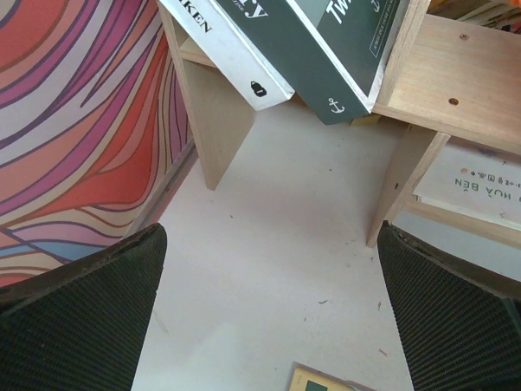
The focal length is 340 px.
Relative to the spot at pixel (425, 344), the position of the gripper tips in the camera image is higher.
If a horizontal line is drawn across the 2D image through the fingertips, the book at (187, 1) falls above it.
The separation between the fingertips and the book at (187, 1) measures 15.4 cm.
